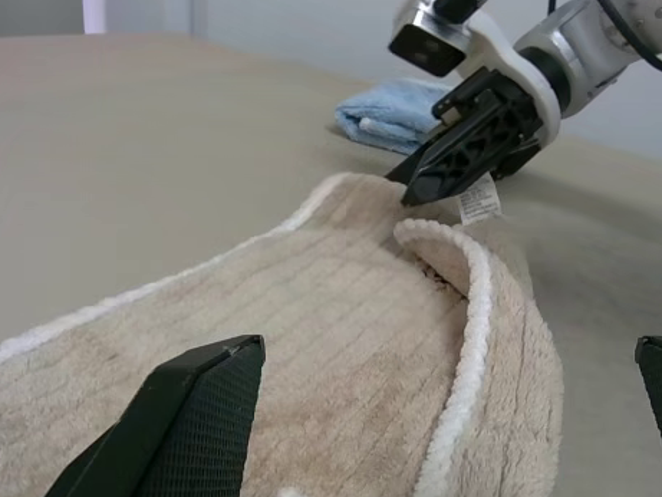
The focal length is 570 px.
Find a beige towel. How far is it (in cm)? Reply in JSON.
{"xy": [402, 464], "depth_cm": 17.9}
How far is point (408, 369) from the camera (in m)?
0.23
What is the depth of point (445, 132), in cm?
32.7
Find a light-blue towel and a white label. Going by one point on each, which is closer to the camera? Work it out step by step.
Light-blue towel: at (389, 118), depth ≈ 49.1 cm
White label: at (480, 204), depth ≈ 32.7 cm
Depths: 32.7 < 49.1
Answer: white label
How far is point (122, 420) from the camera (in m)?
0.07
